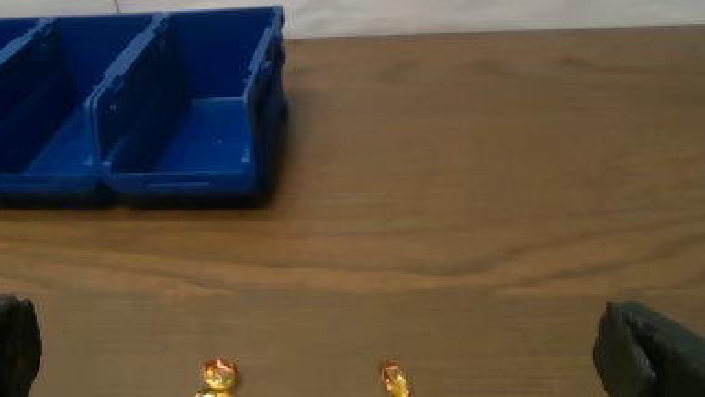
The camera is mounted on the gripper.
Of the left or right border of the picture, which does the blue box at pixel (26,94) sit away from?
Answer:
right
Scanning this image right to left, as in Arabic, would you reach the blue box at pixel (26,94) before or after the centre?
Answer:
after
